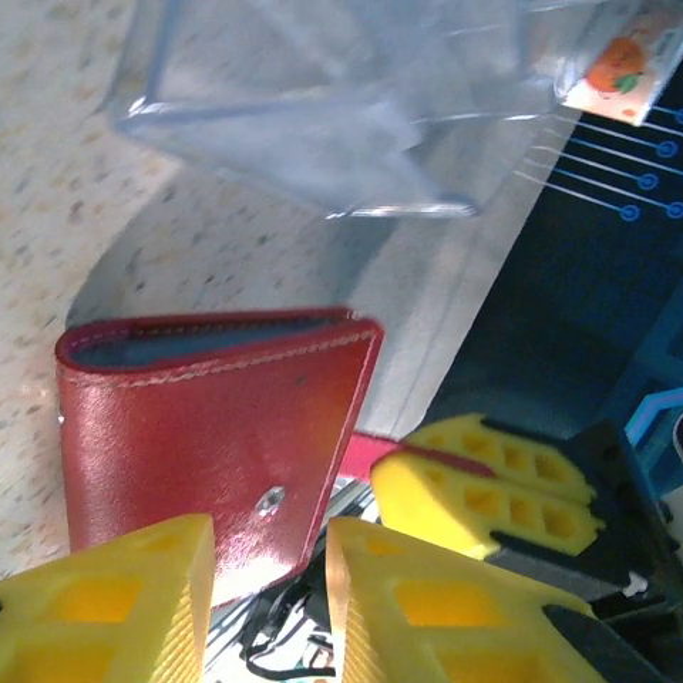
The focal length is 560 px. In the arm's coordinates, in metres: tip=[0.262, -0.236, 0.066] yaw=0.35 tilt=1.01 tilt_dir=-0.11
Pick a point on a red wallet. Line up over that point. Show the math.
Red wallet: at (215, 413)
Where the gripper would land: (105, 427)
Gap right in the picture ≈ 0.018 m
Gap up in the picture ≈ -0.008 m, ignoring height (the point only appears above the landing spot because of the viewpoint)
Picture right, in the arm's axes = (cos(yaw), sin(yaw)) = (cos(0.35), sin(0.35)) = (0.939, 0.343)
Picture up, in the arm's axes = (-sin(yaw), cos(yaw)) = (-0.343, 0.939)
Move = gap right · picture right + gap up · picture up = 0.018 · (0.939, 0.343) + (-0.008) · (-0.343, 0.939) = (0.020, -0.001) m
New position = tip + move = (0.262, -0.236) + (0.020, -0.001) = (0.282, -0.237) m
Length of the move = √(0.020² + (-0.001)²) = 0.02002 m
Lined up before the move (within 0.02 m)? 0.02002 ≥ 0.02, so no
